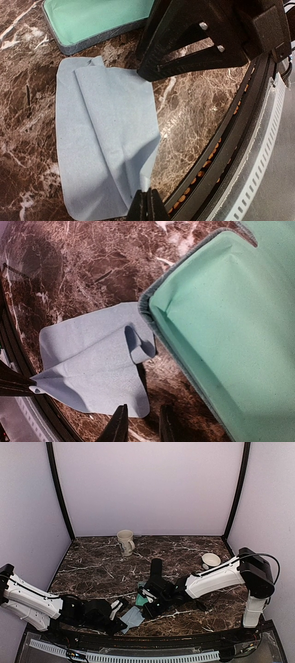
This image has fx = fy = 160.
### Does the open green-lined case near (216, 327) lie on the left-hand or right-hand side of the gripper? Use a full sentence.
With respect to the fingers, the open green-lined case near (216, 327) is located on the right.

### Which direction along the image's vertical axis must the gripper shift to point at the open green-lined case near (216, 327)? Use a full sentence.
The gripper, to aim squarely at the open green-lined case near (216, 327), must move in the image up.

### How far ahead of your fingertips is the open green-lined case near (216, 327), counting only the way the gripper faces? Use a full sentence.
Along where the gripper points, the separation between its tips and the open green-lined case near (216, 327) is 0.010 m.

